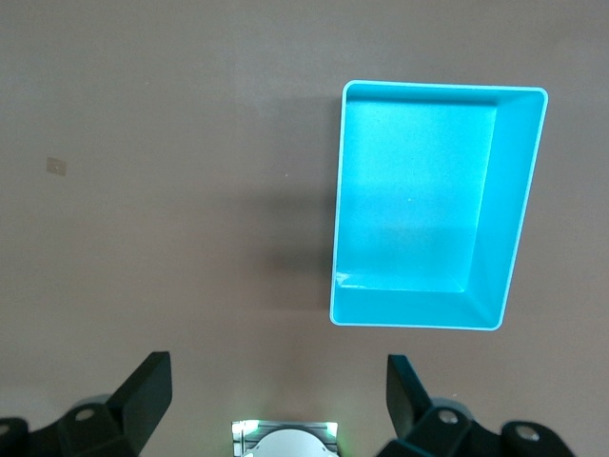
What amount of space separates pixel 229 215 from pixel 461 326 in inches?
14.91

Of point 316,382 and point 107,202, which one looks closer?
point 107,202

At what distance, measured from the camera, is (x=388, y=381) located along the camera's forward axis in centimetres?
14.3

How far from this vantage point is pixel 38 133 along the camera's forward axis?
54.7cm

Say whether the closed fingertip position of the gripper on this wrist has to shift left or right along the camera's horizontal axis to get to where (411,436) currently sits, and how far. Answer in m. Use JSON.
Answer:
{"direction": "right", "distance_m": 0.039}

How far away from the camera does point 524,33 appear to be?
0.499 m

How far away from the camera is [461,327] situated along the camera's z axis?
514mm

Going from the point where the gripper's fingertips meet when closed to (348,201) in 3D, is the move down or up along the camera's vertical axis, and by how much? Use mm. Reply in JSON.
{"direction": "up", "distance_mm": 104}

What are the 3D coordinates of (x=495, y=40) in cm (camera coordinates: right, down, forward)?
(25.9, -26.1, 50.2)

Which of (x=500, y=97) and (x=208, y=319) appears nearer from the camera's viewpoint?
(x=500, y=97)

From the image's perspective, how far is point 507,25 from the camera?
49.6 centimetres

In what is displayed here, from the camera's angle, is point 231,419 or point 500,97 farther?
point 231,419

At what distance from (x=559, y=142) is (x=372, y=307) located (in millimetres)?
368

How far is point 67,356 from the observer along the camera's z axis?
2.140ft

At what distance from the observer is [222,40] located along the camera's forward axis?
1.669ft

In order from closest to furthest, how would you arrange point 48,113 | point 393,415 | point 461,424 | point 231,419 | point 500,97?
1. point 461,424
2. point 393,415
3. point 500,97
4. point 48,113
5. point 231,419

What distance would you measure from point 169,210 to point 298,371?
13.89 inches

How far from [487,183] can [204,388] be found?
593 mm

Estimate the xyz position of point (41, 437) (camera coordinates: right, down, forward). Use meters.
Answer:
(-0.075, 0.059, 0.103)

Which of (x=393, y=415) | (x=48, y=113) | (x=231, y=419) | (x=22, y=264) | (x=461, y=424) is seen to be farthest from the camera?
(x=231, y=419)

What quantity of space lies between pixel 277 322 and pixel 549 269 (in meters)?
0.454

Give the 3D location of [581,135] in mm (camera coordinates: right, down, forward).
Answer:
(402, -138, 533)

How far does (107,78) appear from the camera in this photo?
52.4 centimetres

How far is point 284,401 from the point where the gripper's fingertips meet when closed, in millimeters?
566

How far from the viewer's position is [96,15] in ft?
1.650

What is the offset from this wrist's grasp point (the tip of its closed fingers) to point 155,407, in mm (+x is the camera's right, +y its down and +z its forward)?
(-45, 6, -29)

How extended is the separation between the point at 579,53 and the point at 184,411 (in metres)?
0.857
